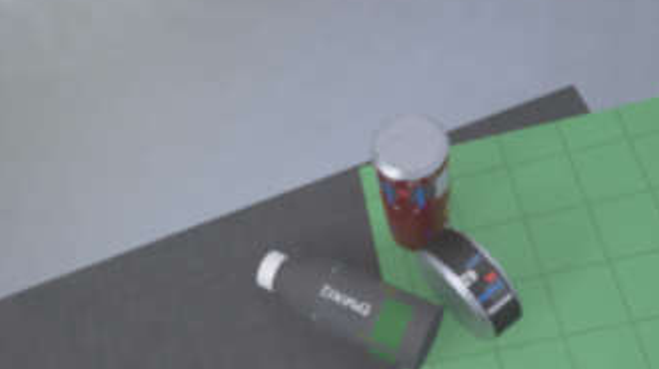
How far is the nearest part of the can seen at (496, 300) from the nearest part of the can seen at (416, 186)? 0.7 centimetres
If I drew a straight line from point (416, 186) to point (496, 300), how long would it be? 9.5 centimetres
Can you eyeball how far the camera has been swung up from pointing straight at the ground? 30°
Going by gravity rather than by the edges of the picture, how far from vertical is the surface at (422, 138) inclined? 90°
